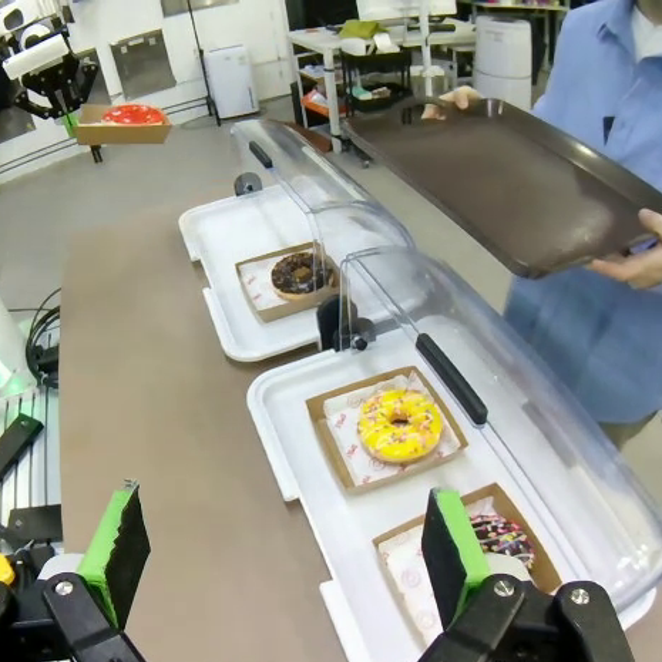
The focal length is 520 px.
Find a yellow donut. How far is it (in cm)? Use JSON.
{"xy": [399, 430], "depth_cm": 53.9}
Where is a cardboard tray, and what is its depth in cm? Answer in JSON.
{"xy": [278, 312], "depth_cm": 72.6}
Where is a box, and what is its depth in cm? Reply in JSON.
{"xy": [91, 131], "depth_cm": 64.6}
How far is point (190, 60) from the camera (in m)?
3.701
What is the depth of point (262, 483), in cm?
56.3
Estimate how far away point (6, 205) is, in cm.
346.9
